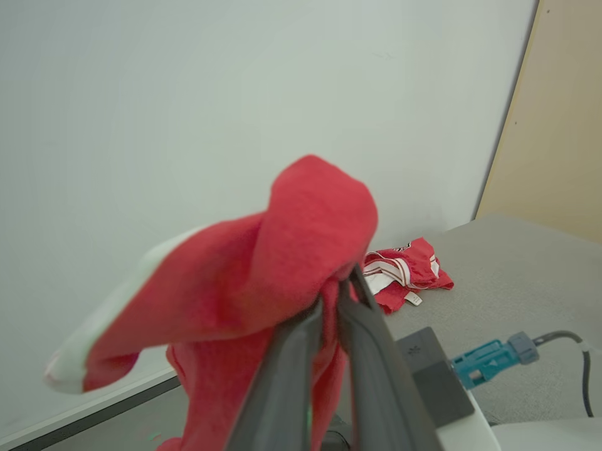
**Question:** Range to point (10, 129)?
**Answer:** ~45.9 centimeters

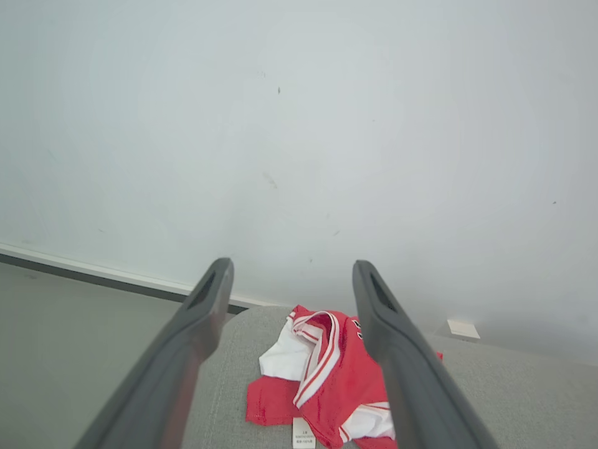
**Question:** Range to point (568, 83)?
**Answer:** ~44.7 centimeters

